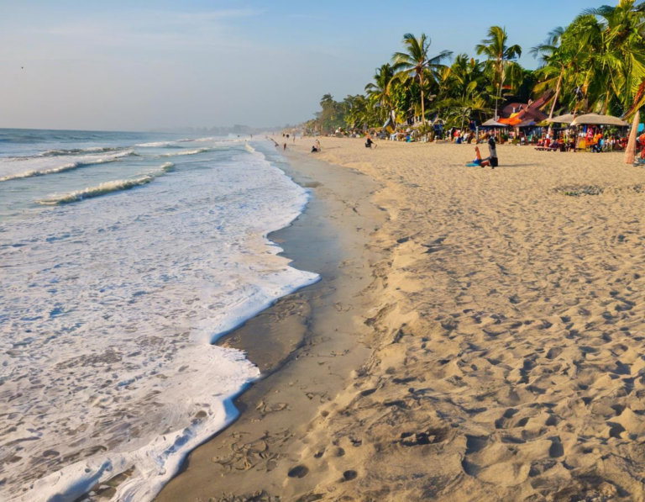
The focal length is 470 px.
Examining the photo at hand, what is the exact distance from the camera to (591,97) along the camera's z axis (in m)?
31.2

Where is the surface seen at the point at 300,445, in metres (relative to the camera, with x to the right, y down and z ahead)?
(-0.14, 1.23, 2.99)

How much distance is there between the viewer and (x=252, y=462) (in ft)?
9.43

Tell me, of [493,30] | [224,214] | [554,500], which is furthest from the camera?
[493,30]

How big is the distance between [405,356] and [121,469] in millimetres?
2256

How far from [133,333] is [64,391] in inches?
40.6

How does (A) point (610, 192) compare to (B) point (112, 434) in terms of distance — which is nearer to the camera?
(B) point (112, 434)

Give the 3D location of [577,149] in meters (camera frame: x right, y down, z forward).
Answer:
(14.31, -5.70, 26.47)

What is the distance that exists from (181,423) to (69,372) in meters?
1.32

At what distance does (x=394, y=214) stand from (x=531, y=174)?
27.0 feet

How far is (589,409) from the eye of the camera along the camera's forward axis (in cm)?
304

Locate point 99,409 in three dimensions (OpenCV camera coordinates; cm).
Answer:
(-165, 117, 349)

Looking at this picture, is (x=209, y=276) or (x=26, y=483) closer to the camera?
(x=26, y=483)

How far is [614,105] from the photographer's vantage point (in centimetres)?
3278

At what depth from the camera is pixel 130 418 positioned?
3391 mm

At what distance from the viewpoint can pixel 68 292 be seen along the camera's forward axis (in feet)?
19.0

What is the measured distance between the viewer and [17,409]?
351 centimetres

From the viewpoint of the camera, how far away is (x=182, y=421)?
335 cm

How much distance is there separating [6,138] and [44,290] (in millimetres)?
84001

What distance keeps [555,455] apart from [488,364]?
1098 mm

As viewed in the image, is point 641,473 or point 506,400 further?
point 506,400

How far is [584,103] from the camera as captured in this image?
101 feet

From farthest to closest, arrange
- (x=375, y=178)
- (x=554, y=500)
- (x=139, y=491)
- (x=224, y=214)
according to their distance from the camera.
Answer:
(x=375, y=178) > (x=224, y=214) > (x=139, y=491) > (x=554, y=500)
